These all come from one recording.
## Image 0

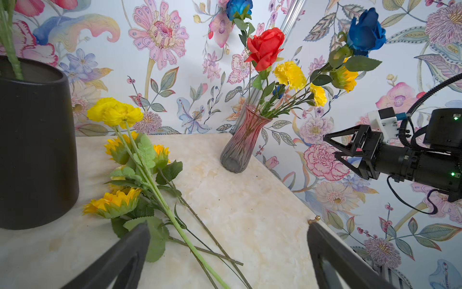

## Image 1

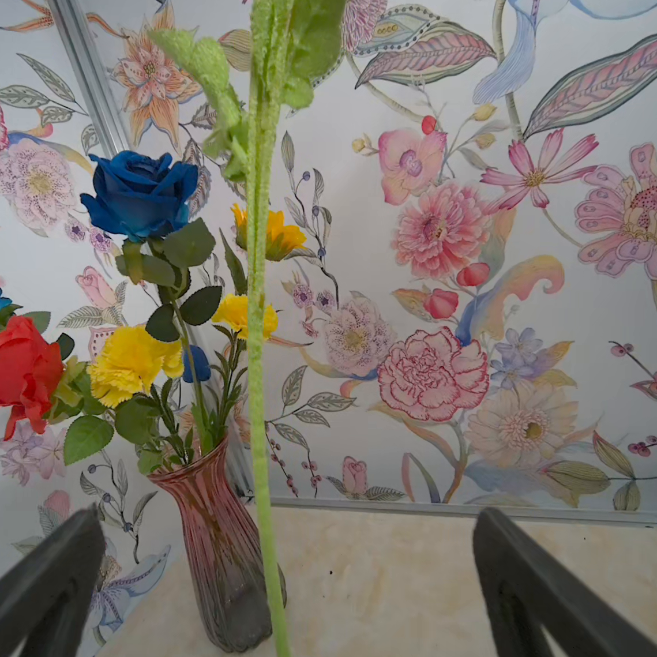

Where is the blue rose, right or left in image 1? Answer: left
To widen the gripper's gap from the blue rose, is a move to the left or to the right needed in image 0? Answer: left
